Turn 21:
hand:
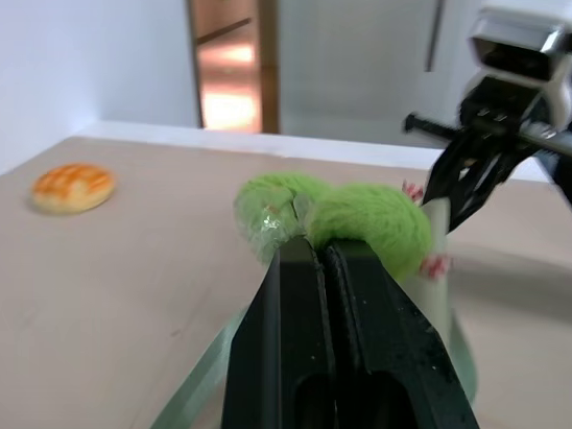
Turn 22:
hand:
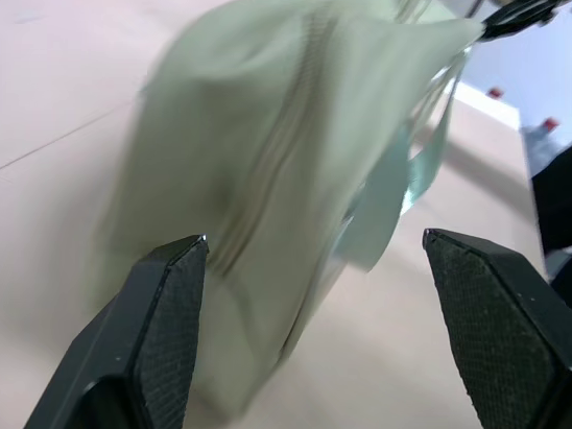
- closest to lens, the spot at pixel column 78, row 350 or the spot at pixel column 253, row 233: spot at pixel column 78, row 350
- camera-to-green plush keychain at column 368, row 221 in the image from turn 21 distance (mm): 91
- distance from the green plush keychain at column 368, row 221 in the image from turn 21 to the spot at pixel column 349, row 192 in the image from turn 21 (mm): 10
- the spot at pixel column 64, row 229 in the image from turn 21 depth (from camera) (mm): 456
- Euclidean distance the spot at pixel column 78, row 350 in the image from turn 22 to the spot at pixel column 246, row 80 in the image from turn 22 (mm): 71
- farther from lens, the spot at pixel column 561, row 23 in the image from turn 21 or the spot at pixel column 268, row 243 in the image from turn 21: spot at pixel column 561, row 23 in the image from turn 21
